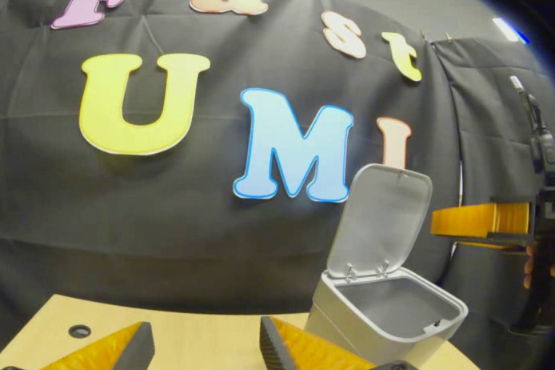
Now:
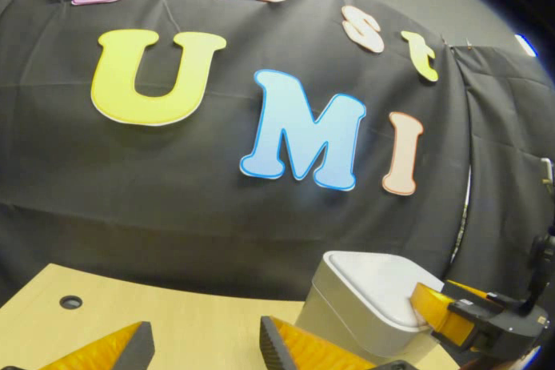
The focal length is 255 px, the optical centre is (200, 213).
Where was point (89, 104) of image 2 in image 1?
[79, 135]
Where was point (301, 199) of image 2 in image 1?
[297, 215]
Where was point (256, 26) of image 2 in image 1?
[238, 42]
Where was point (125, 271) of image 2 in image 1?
[129, 298]
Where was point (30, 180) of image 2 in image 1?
[27, 213]
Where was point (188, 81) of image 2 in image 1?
[175, 106]
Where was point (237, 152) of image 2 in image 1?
[229, 175]
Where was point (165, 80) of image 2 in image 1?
[152, 107]
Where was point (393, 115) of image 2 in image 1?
[380, 121]
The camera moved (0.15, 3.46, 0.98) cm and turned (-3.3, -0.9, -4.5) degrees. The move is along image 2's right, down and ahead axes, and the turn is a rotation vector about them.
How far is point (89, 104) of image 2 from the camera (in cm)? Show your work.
Same point in image 1: (79, 135)
Lens distortion: too large to triangulate
Estimated depth ~ 57.6 cm
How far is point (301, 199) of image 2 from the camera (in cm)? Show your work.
Same point in image 1: (297, 215)
Lens distortion: too large to triangulate
Estimated depth ~ 68.8 cm
